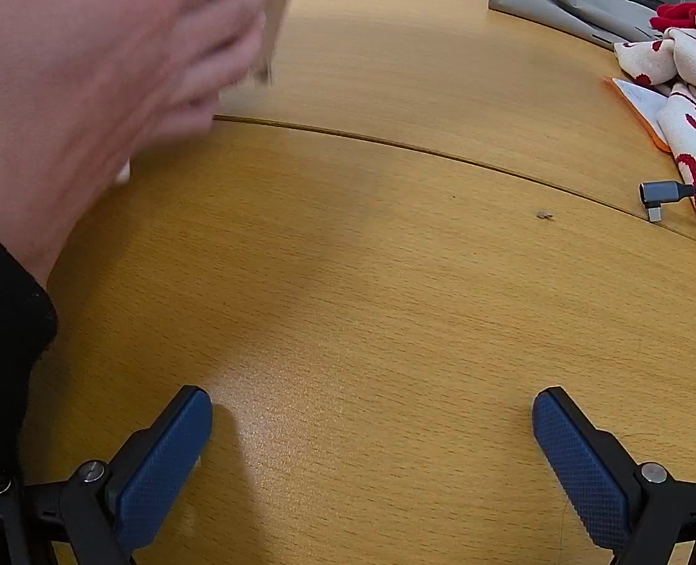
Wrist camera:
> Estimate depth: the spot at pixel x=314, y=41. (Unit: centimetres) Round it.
It's about 30 cm away.
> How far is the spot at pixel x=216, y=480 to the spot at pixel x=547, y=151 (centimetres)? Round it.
Best guess: 23 cm.
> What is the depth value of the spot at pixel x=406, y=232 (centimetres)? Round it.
Somewhere near 16 cm.
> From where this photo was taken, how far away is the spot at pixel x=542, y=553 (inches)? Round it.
The camera is 3 in from the spot at pixel x=542, y=553.
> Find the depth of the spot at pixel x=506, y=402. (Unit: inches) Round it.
Estimated at 5 in.
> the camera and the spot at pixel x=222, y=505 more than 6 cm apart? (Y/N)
Y
